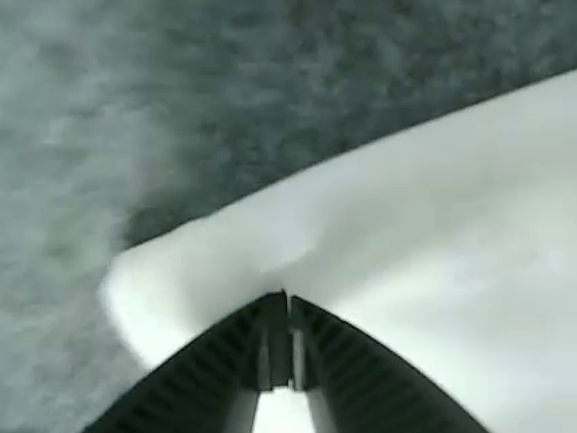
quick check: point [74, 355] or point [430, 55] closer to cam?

point [430, 55]

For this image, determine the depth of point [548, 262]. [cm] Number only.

12.8

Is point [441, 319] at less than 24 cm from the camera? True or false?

true

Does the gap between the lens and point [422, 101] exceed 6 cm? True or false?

true

